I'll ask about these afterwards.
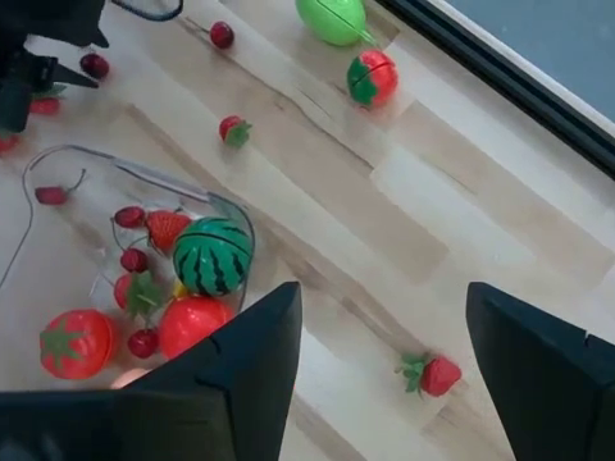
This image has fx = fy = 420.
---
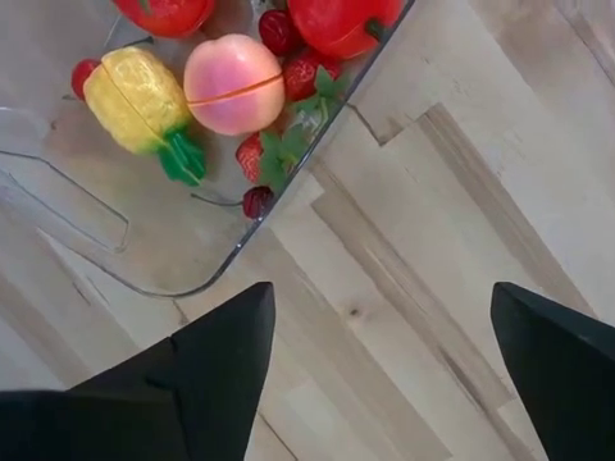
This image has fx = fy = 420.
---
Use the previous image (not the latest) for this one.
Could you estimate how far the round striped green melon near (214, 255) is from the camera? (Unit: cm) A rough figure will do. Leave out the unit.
31
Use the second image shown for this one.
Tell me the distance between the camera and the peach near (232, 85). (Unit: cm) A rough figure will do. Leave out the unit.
21
